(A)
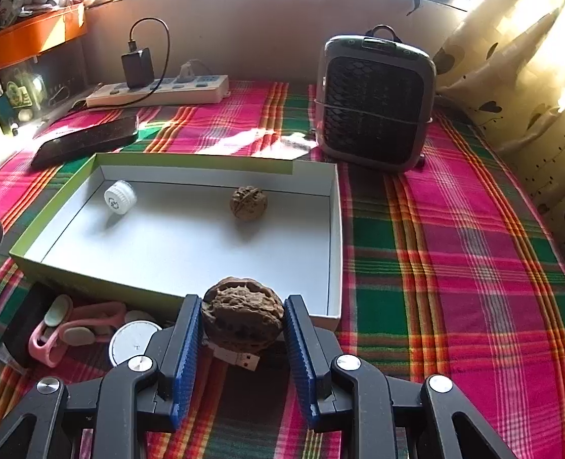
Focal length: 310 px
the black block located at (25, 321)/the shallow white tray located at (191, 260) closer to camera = black block
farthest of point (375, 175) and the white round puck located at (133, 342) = point (375, 175)
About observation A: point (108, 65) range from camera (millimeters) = 561
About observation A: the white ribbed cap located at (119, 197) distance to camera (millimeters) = 240
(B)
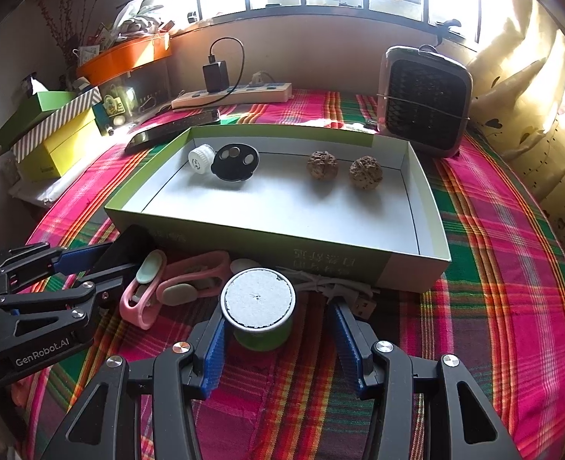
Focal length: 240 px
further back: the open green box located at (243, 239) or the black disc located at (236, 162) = black disc
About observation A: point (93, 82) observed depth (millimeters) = 586
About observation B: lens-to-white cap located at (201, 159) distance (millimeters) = 210
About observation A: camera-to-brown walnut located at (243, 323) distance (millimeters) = 105
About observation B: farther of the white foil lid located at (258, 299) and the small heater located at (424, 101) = small heater
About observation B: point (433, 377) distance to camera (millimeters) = 58
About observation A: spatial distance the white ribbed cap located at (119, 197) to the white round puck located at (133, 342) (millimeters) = 143
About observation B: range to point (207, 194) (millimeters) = 204
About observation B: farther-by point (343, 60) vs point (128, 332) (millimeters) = 302
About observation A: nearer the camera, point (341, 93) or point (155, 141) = point (341, 93)
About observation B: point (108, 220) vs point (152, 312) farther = point (108, 220)
